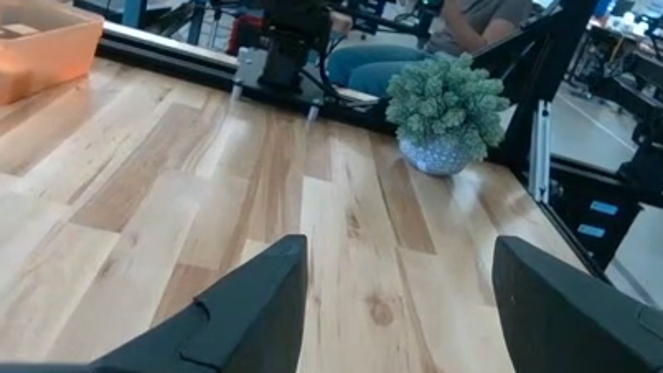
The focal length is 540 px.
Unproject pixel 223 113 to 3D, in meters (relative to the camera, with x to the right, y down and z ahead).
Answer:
(-0.133, -0.091, 0.667)

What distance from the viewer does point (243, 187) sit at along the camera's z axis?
51.2cm

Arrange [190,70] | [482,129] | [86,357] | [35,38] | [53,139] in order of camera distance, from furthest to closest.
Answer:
[190,70], [482,129], [35,38], [53,139], [86,357]

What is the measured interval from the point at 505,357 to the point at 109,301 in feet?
0.911

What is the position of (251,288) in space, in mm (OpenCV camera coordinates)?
(-12, 15, 80)

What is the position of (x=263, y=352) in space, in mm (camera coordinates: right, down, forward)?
(-9, 21, 70)

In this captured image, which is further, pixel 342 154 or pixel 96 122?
pixel 342 154

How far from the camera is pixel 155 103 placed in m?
0.632

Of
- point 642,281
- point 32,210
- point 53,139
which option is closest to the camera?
point 32,210

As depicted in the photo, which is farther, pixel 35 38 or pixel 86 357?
pixel 35 38

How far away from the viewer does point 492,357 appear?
1.286ft

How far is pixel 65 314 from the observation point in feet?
1.045

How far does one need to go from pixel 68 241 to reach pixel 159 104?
0.962ft

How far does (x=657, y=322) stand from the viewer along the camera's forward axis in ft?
0.226

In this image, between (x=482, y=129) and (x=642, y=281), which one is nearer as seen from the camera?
(x=482, y=129)

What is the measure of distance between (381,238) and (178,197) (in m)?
0.185

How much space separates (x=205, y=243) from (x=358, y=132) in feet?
1.229

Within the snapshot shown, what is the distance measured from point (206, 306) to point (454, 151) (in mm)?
596

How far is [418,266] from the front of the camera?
47.4 centimetres

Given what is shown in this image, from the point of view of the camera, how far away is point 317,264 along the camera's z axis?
43.4 cm

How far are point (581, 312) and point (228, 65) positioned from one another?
76.5 cm

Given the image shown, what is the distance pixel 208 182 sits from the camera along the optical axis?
1.652ft

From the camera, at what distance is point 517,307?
9.4 centimetres
